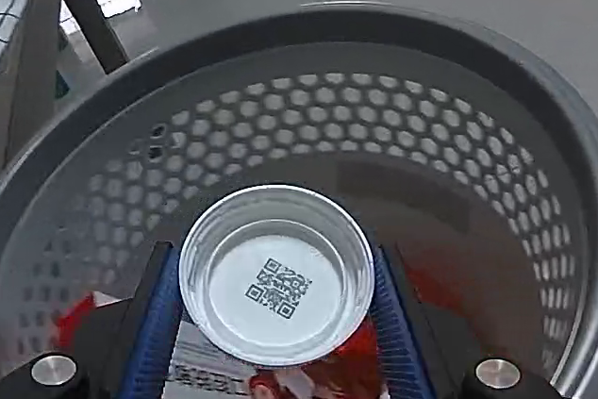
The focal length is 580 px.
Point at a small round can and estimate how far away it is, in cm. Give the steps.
Position in the image: (278, 271)
Opposite edges: (276, 184), (276, 367)
Apparent span = 367 − 184 = 183 px
Physical span ≈ 4.0 cm
Distance = focal length × physical span / apparent span = 580 × 4.0 / 183 = 12.7 cm
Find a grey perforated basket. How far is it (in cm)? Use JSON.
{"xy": [362, 105], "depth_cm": 30.8}
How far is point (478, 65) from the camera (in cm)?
24.0
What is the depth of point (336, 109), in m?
0.316
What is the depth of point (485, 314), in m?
0.294
